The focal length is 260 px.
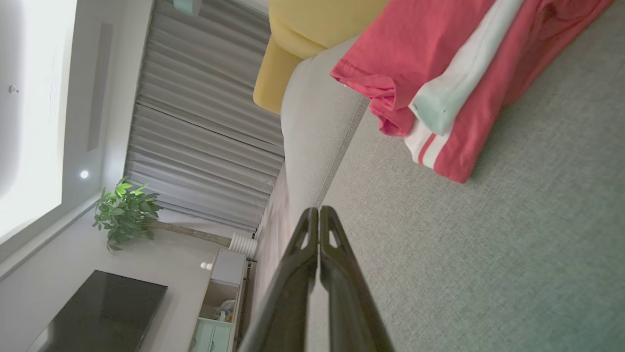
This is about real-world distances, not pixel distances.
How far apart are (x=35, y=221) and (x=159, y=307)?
1598mm

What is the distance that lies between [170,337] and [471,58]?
2.952 metres

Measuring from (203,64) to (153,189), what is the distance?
1879 millimetres

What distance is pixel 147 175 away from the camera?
3.680 metres

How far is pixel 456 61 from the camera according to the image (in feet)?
0.509

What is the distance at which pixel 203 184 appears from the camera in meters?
3.817

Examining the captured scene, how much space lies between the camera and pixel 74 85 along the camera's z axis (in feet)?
8.747

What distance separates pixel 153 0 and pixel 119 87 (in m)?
1.071

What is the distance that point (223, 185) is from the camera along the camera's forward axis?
3852mm

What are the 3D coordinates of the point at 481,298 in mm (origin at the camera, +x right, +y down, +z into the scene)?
(88, 63, 129)

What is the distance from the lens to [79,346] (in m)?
1.844

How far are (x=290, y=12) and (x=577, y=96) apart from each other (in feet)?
3.725

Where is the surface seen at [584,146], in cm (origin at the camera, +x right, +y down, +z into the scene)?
(12.0, -1.3, 11.0)

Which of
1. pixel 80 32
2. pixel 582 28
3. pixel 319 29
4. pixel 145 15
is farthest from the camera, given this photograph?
pixel 145 15

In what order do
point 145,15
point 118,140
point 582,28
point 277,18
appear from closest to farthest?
point 582,28
point 277,18
point 145,15
point 118,140

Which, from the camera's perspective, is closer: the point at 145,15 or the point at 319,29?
the point at 319,29

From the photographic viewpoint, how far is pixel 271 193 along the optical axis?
154.49 inches

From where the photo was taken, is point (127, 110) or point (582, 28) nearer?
point (582, 28)

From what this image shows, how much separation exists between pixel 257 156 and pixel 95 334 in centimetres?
255.6

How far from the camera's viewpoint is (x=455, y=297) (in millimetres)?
141

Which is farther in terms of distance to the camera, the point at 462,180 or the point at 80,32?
the point at 80,32

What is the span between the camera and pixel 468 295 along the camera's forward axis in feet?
0.442

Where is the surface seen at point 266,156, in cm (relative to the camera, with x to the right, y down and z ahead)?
(-65.4, -27.6, 378.6)
